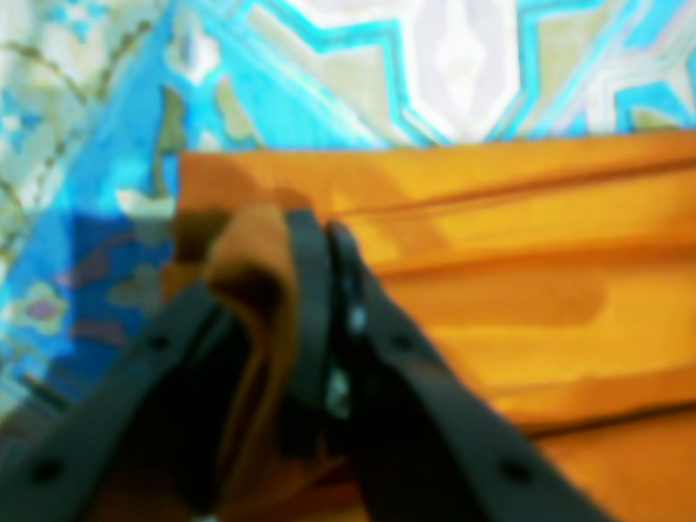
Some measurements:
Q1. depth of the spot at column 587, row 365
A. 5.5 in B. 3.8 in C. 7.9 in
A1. A

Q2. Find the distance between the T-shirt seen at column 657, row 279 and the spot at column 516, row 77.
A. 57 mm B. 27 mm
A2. A

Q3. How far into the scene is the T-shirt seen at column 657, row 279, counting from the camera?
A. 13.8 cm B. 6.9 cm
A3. A

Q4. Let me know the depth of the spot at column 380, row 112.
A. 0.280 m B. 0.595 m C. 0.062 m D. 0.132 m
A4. D

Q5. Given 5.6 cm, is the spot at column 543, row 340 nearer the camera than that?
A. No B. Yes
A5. A

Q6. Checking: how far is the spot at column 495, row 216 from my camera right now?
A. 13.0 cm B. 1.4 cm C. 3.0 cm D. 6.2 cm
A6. A

